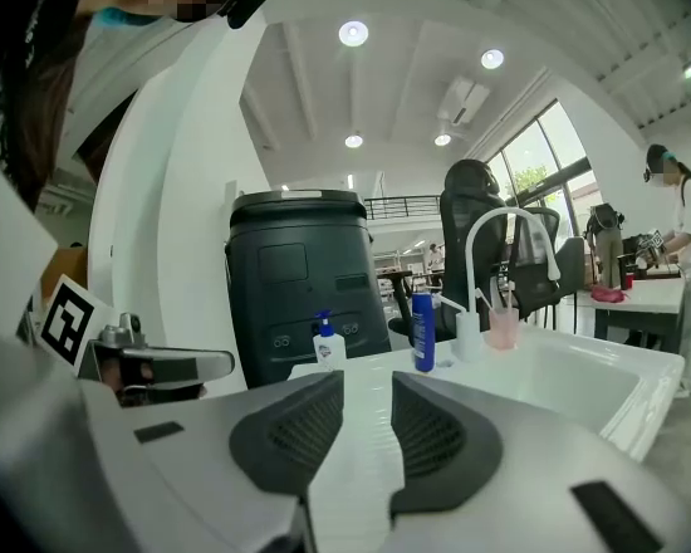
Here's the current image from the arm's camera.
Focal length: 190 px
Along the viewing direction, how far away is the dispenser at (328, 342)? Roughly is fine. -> That's 39 cm.
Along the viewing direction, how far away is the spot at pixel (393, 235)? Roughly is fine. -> That's 597 cm.
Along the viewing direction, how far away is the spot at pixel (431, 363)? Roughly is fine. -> That's 38 cm.
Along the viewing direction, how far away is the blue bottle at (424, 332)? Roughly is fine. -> That's 38 cm.
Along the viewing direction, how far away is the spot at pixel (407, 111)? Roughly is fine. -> That's 384 cm.
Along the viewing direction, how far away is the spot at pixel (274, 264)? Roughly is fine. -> That's 61 cm.
